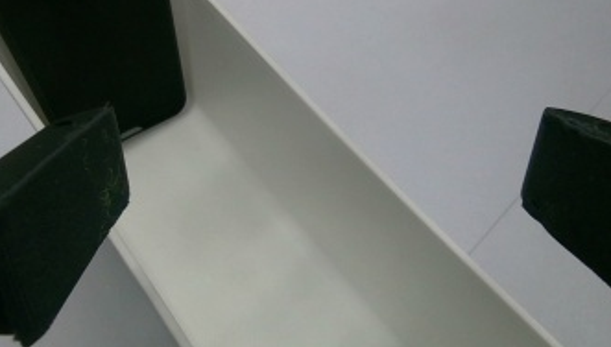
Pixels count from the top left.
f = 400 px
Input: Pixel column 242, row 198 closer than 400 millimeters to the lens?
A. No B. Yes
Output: B
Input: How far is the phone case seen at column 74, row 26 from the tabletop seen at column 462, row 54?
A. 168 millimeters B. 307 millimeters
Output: B
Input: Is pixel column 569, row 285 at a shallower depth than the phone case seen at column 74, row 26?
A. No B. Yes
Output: A
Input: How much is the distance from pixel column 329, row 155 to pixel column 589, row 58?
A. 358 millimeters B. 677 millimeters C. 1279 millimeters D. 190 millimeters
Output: A
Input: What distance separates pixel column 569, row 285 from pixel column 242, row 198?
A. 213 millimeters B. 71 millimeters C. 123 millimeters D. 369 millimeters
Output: A
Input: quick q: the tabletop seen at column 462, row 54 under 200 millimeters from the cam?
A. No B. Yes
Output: A
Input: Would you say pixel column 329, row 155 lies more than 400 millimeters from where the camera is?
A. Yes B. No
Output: B
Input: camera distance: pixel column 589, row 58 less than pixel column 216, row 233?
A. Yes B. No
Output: B
